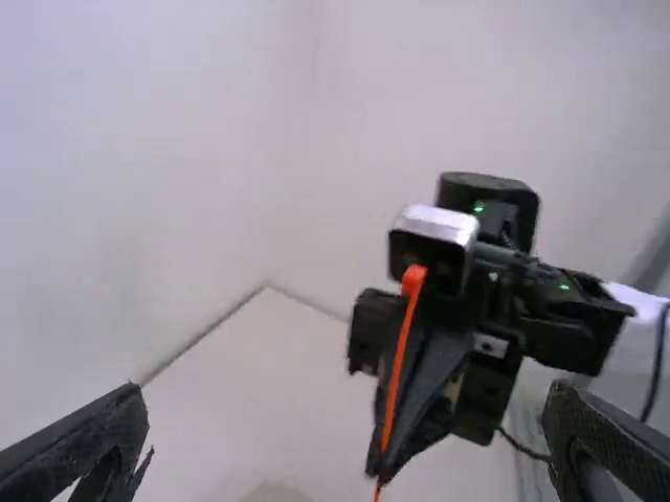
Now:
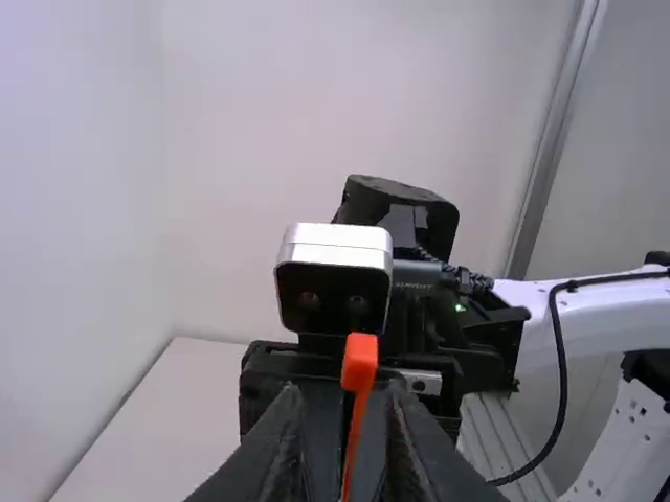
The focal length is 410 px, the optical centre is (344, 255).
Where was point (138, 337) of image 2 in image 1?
[237, 275]
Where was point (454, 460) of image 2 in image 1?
on the gripper
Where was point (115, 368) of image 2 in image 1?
[214, 296]
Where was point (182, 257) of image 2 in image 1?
[290, 215]
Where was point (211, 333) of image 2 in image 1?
[298, 291]
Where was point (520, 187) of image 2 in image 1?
[651, 222]
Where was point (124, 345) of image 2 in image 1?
[225, 278]
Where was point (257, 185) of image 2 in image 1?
[375, 162]
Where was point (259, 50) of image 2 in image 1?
[411, 34]
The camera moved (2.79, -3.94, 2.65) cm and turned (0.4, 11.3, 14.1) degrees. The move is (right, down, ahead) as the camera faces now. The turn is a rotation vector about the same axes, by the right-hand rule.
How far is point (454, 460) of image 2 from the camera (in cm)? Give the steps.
Match in image 1: it moves with the camera, so can't triangulate
Depth ~ 6.0 cm
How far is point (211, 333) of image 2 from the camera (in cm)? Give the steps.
Match in image 1: (298, 291)
Lens distortion: small
Corrected for the turn = (298, 291) rotated by (-0.4, -11.3, -14.1) degrees = (225, 316)
Parallax in y = 316 - 333 = -17 px
Pixels from centre = 316 - 255 = 61 px
Depth = (focal length * move down - pixels from centre * move ahead) / parallax = (410 * (-3.94) - 61 * 2.65) / (-17) = (-1615.4 - 161.65) / (-17) = -1777.05 / (-17) = 104.5 cm
